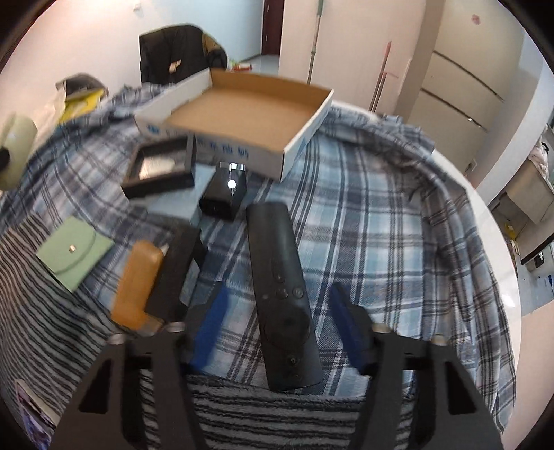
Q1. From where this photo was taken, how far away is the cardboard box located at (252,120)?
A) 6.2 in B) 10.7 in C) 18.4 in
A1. B

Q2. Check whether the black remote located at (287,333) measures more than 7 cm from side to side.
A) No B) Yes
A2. A

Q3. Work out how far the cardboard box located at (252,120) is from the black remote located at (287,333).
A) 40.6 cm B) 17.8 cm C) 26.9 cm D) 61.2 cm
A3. C

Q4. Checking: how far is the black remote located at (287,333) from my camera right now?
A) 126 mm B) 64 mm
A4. A

